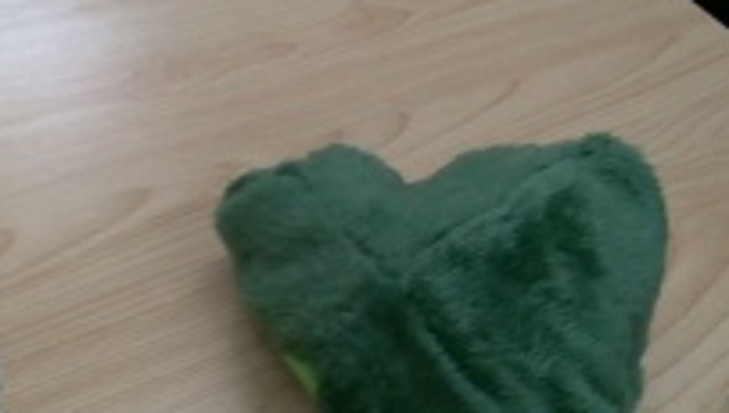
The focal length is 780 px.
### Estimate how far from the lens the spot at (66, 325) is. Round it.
0.24 m.

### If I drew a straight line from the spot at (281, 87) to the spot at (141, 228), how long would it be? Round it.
0.10 m.

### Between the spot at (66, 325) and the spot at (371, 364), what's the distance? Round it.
0.11 m.

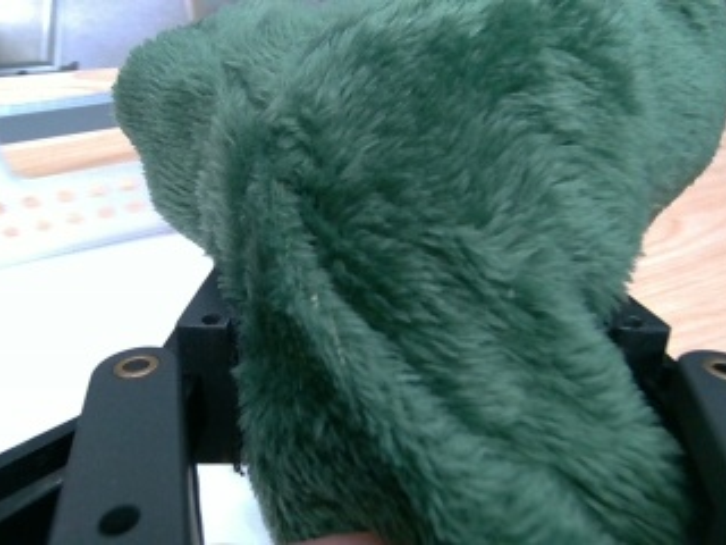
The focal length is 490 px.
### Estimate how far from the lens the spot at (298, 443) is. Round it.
0.07 m.

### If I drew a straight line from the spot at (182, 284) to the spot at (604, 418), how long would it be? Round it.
0.24 m.

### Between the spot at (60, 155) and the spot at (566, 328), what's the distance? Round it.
0.32 m.

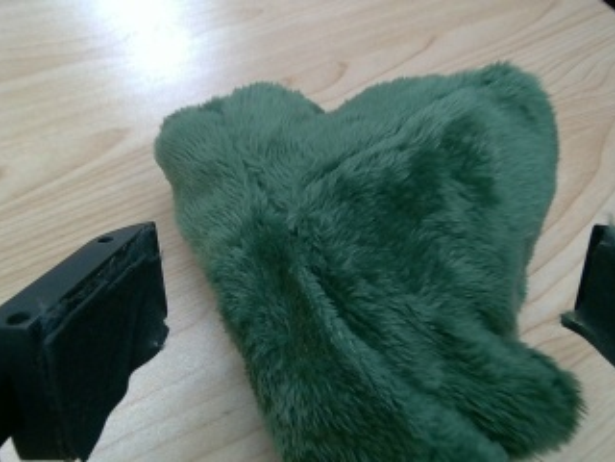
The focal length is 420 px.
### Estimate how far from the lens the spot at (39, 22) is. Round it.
0.22 m.

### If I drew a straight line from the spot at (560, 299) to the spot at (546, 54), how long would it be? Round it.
0.17 m.

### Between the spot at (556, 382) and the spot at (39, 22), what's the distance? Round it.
0.27 m.

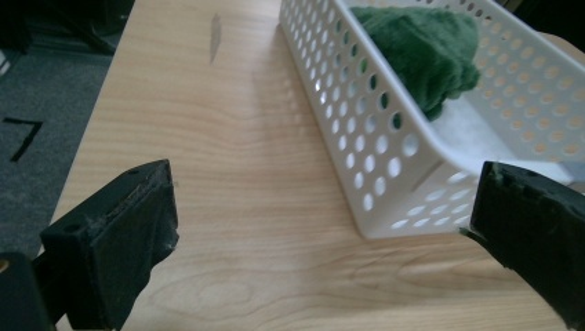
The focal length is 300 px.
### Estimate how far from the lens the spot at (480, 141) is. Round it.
0.28 m.

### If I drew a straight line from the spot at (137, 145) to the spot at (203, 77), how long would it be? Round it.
0.08 m.

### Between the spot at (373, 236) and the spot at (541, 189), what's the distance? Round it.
0.11 m.

